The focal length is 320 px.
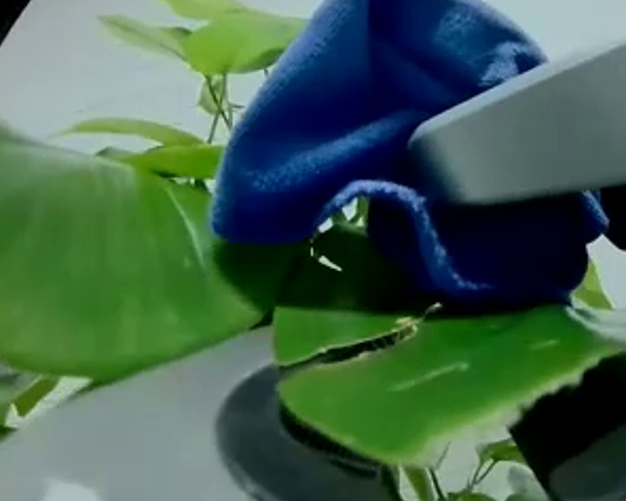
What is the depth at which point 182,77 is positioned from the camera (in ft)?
2.824

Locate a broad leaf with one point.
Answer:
(470, 362)

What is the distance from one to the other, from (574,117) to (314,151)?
0.248ft

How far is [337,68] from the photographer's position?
93mm

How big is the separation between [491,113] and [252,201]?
0.072 metres

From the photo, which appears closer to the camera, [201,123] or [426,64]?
[426,64]

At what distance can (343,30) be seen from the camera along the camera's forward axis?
0.089m

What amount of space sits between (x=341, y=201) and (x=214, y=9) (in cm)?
30.0

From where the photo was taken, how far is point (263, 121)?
0.308ft

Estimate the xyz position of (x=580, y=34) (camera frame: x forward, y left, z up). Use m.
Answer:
(0.640, -0.862, 0.704)

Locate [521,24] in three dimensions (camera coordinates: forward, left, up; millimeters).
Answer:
(694, -628, 718)

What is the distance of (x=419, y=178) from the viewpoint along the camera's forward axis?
0.094 meters

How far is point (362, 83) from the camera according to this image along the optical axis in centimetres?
9.5

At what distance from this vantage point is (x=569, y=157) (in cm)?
5.9

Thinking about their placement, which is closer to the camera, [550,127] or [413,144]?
[550,127]

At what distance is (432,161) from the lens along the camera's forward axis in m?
0.088

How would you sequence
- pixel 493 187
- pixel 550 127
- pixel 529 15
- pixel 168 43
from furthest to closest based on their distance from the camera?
1. pixel 529 15
2. pixel 168 43
3. pixel 493 187
4. pixel 550 127

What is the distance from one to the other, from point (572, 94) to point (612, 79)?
1.0 cm
